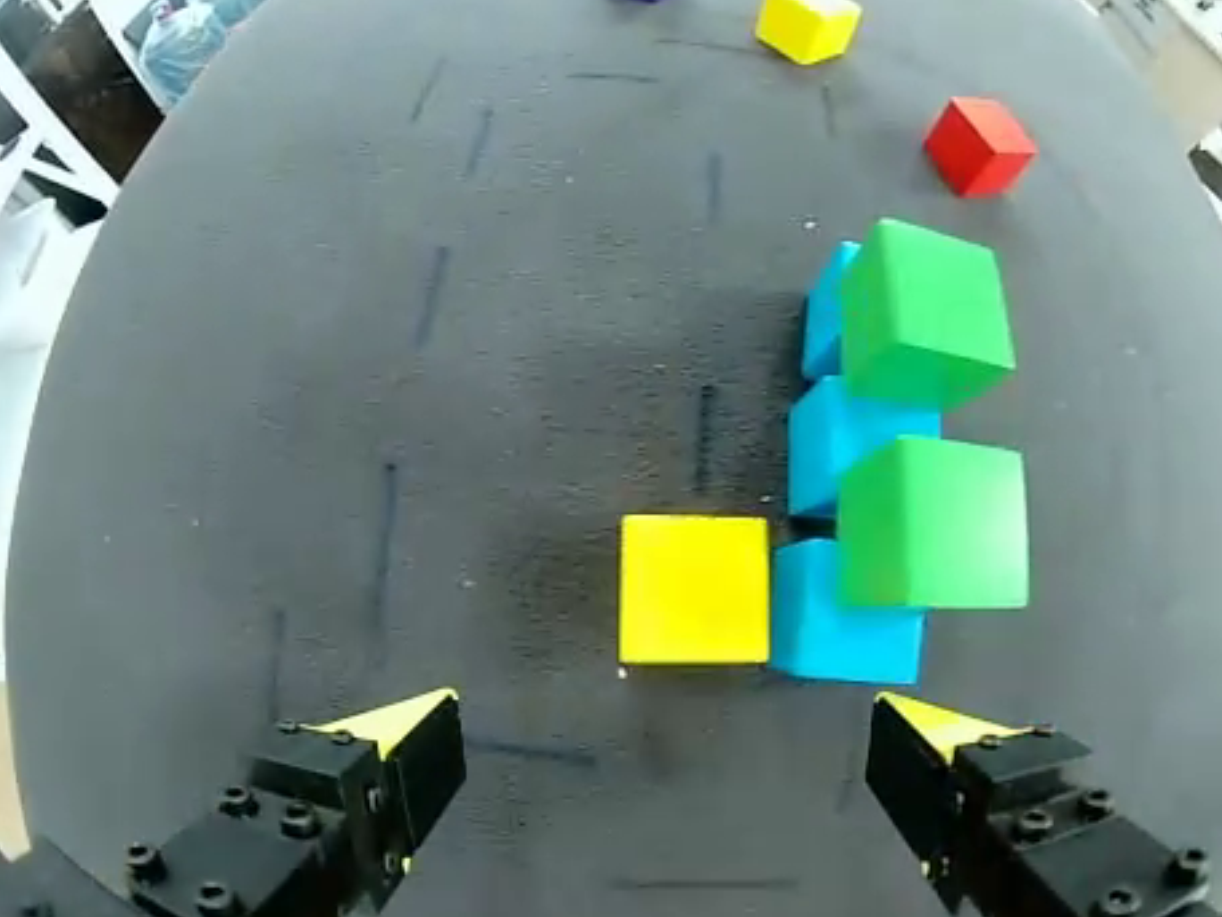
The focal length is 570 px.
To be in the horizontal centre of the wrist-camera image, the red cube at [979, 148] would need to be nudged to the left.
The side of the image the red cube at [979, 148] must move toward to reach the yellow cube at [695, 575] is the left.
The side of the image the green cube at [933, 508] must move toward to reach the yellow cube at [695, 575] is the left.
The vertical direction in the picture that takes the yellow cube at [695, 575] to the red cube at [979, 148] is up.
